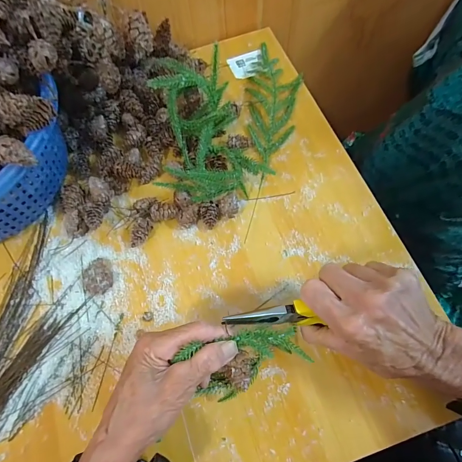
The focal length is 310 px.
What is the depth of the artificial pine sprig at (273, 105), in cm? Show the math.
Edge pixels: (262, 43), (266, 166)
True size ≈ 17.3 cm
Size in pixels = sqrt((266 - 262)^2 + (166 - 43)^2) = 123 px
Distance from the camera = focal length * true size / size in pixels = 310 * 17.3 / 123 = 43.6 cm
